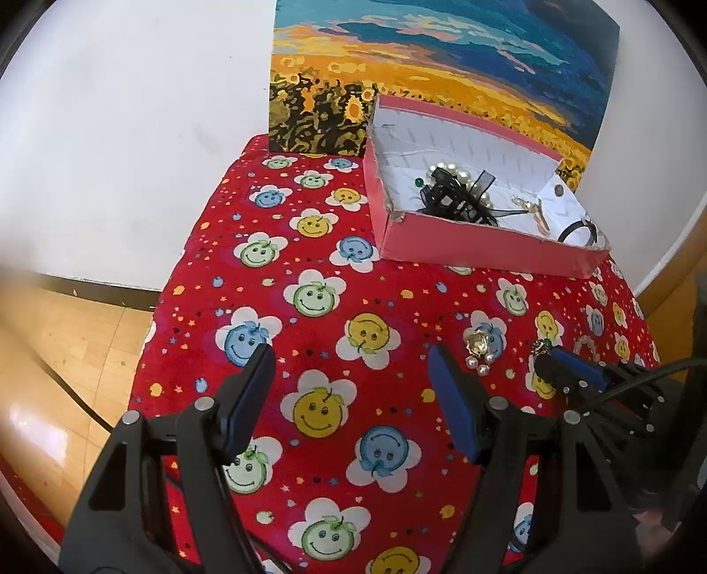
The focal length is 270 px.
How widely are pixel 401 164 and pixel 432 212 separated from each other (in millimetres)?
136

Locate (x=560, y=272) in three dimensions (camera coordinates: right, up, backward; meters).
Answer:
(0.218, 0.009, -0.218)

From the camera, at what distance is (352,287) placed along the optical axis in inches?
7.30

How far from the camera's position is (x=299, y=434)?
12.4 centimetres

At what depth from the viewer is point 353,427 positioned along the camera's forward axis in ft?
0.43

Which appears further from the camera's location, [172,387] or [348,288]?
[348,288]

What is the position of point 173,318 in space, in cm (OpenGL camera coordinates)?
(-11.6, -2.4, -15.1)

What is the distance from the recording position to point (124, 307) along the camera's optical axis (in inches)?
27.80

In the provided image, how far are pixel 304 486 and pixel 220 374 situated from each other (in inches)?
3.08

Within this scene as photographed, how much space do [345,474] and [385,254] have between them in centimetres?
15.0

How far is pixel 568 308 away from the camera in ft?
0.65

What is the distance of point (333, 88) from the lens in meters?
0.25

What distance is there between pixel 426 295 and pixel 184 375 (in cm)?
16.9

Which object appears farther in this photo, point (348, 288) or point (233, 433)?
point (348, 288)

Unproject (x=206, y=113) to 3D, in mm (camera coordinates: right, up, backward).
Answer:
(-209, 246, -301)

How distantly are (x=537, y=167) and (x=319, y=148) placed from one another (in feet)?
0.98

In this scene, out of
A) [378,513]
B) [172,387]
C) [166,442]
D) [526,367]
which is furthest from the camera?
[526,367]

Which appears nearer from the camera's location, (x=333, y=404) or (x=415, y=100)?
(x=333, y=404)

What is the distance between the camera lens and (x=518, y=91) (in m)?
0.23

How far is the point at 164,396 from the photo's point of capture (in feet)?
0.40

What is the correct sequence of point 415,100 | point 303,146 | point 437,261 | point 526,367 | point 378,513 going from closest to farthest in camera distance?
point 378,513 → point 526,367 → point 437,261 → point 415,100 → point 303,146

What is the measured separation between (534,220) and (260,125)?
39.0 cm

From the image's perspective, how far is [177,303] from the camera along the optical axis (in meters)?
0.16
